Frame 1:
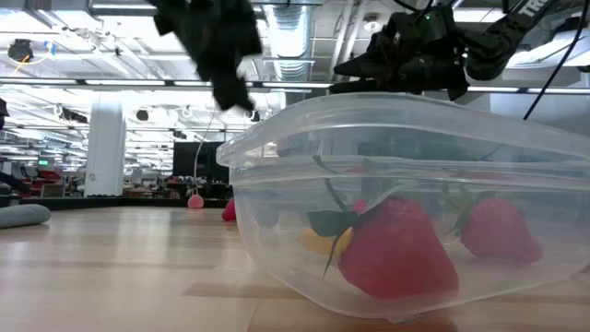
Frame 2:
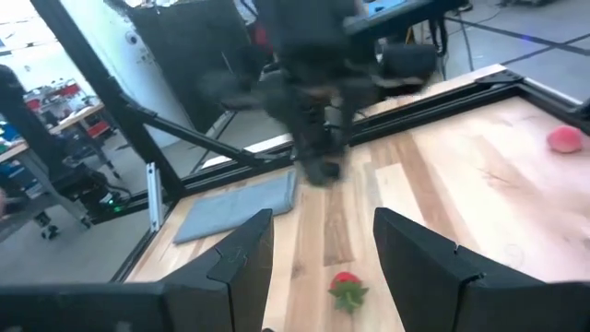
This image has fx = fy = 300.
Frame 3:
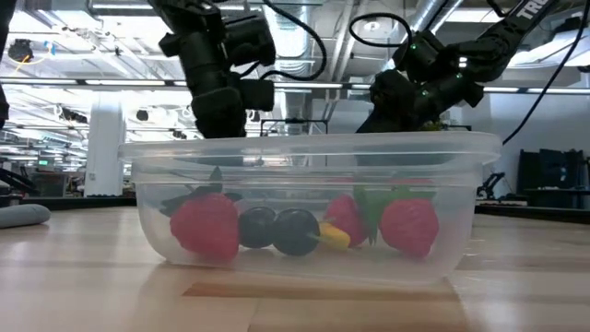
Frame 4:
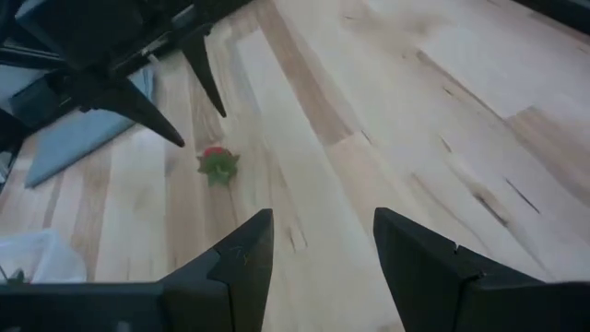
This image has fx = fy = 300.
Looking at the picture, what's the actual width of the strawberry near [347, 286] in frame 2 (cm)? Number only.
3.5
